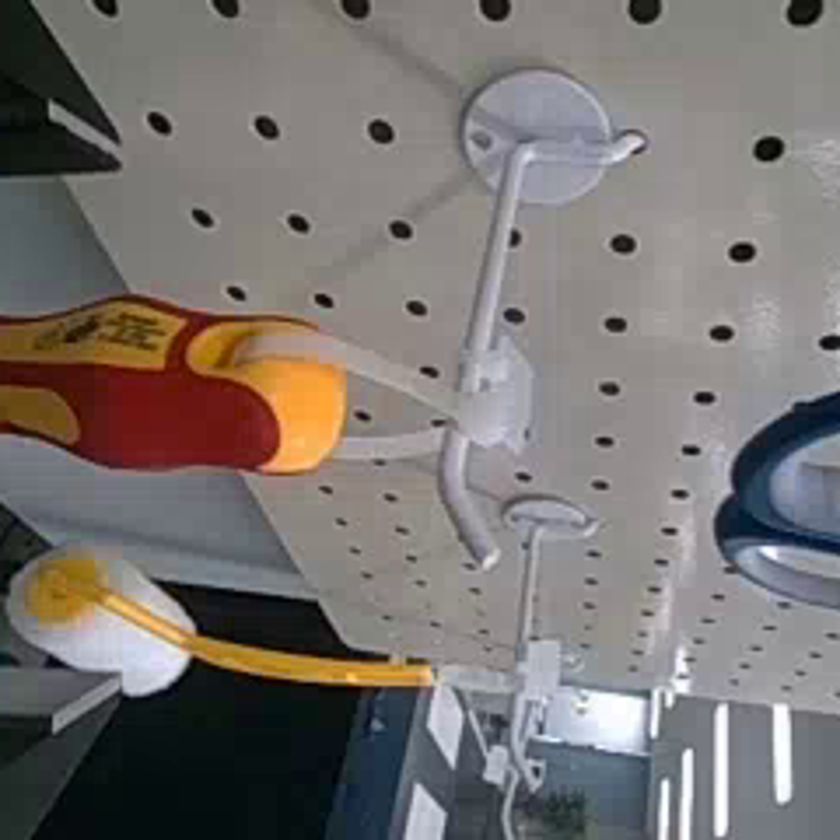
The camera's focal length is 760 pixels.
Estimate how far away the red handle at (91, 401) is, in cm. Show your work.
Actual size ≈ 2.7 cm
Edge pixels: (89, 459), (96, 302)
Apparent size = √((96 − 89)² + (459 − 302)²) = 157 px
Distance from the camera = focal length × actual size / apparent size = 760 × 2.7 / 157 = 13.1 cm
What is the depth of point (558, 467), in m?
0.278
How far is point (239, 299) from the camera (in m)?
0.235
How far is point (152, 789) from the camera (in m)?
1.434
